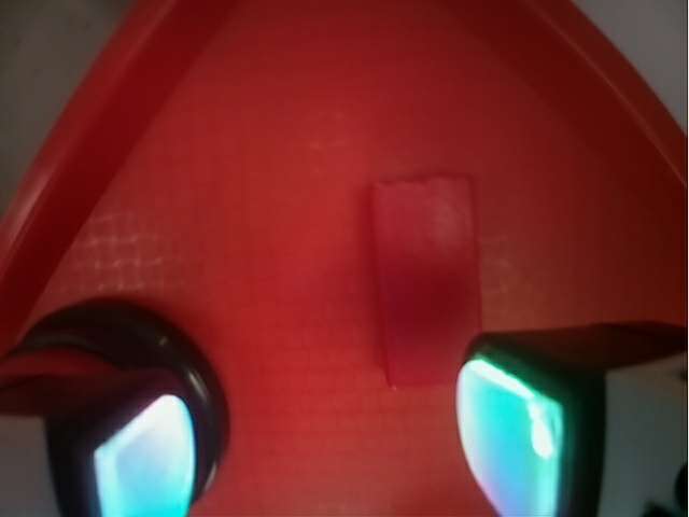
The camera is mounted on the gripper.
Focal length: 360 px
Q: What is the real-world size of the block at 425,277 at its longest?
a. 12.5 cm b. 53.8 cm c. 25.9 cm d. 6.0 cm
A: d
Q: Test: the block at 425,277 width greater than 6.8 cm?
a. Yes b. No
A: b
